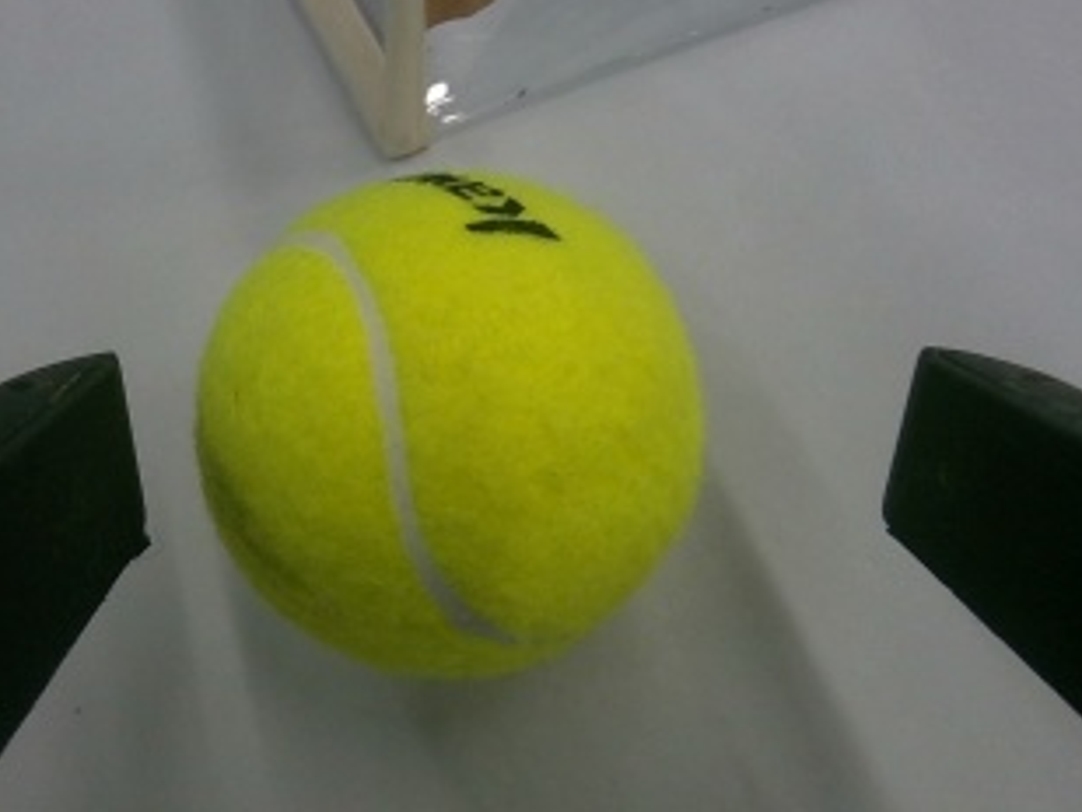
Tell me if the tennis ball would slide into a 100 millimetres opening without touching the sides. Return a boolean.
True
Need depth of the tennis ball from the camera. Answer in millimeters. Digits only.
75
